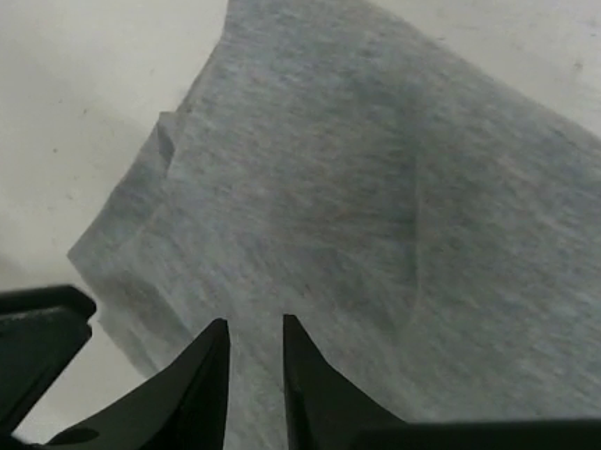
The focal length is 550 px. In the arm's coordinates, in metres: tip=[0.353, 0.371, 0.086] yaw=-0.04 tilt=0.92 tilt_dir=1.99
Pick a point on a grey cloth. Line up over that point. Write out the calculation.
Grey cloth: at (485, 266)
Where the gripper would land: (322, 306)
Offset right in the image ≈ 0.053 m
Offset up in the image ≈ 0.016 m
Image right, in the arm's axes = (cos(yaw), sin(yaw)) = (cos(-0.04), sin(-0.04)) = (0.999, -0.040)
Image up, in the arm's axes = (-sin(yaw), cos(yaw)) = (0.040, 0.999)
Move = offset right × image right + offset up × image up = 0.053 × (0.999, -0.040) + 0.016 × (0.040, 0.999) = (0.054, 0.014) m
New position = tip + move = (0.353, 0.371) + (0.054, 0.014) = (0.407, 0.385) m
Length of the move = √(0.054² + 0.014²) = 0.056 m
Lined up before moving (within 0.02 m)? 0.056 ≥ 0.02, so no
